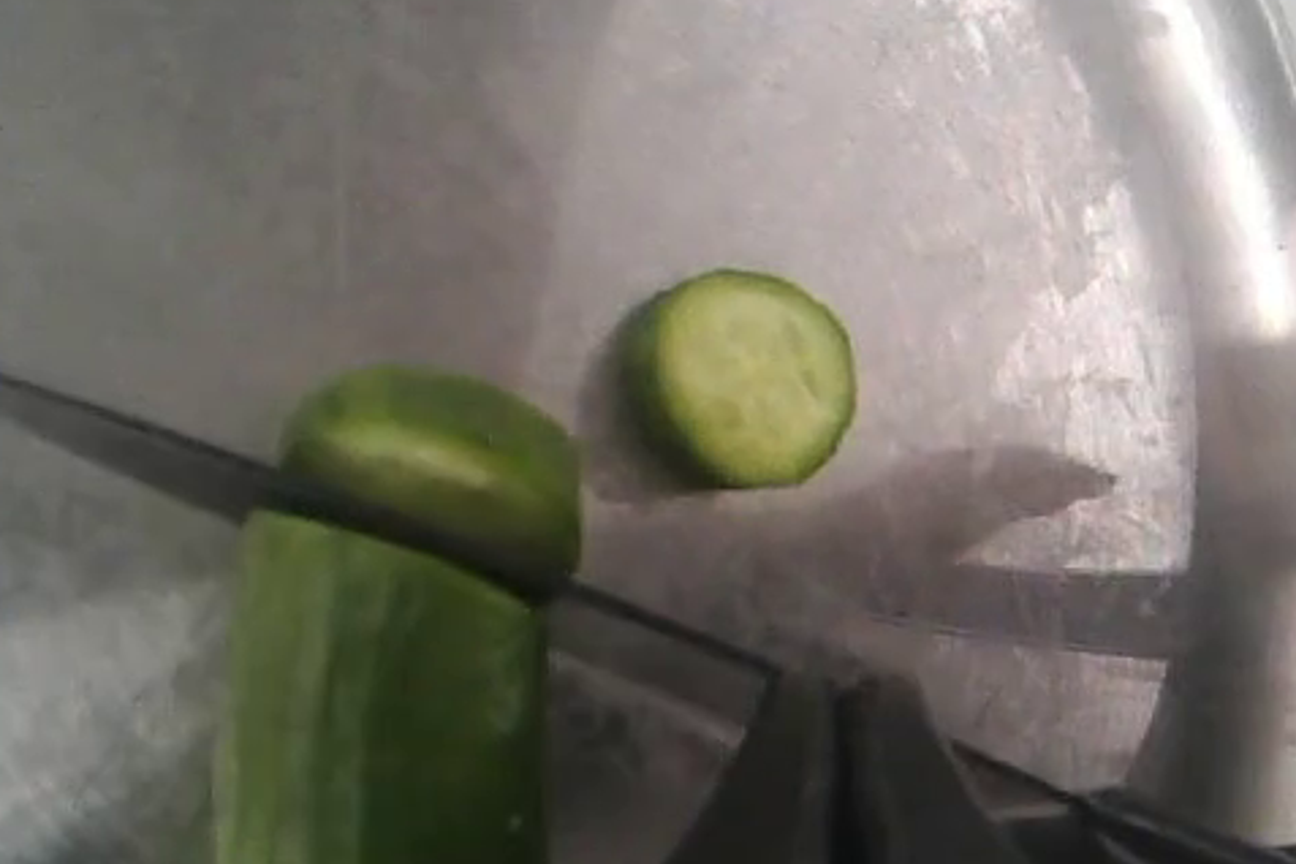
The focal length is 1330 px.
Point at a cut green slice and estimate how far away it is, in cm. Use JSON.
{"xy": [740, 362], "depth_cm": 12.0}
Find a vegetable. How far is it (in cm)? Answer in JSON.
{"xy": [379, 792], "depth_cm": 9.2}
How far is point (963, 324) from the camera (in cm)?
14.6
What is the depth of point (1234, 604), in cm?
16.2
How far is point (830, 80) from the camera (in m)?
0.140
